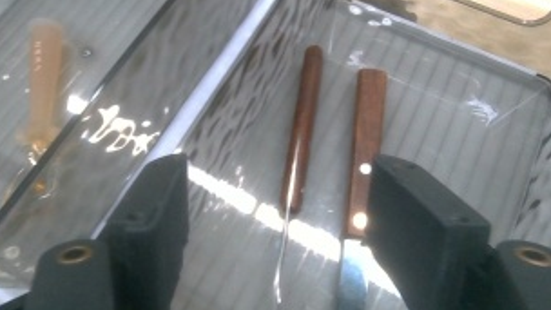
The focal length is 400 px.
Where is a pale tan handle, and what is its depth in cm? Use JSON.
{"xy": [46, 33], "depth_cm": 24.6}
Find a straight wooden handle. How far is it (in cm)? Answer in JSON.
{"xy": [372, 78], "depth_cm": 22.8}
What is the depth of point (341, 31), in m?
0.256
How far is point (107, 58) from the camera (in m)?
0.252
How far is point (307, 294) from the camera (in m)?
0.199
